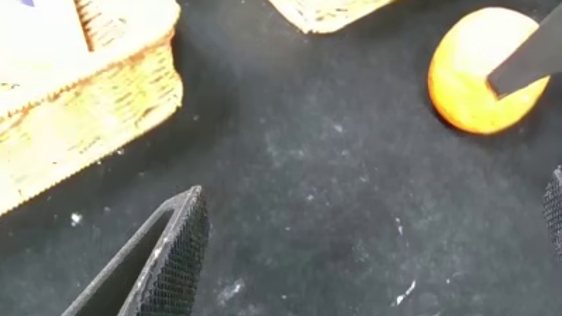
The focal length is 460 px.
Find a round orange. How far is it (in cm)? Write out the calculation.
Location: (486, 35)
Opposite edges: (474, 13), (498, 131)
Size in the image = √((498 − 474)² + (131 − 13)²) = 120 px
Physical size ≈ 7.4 cm
Depth = focal length × physical size / size in the image = 460 × 7.4 / 120 = 28.4 cm
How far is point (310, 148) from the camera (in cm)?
28.4
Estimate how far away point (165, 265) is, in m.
0.091
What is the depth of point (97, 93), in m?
0.219
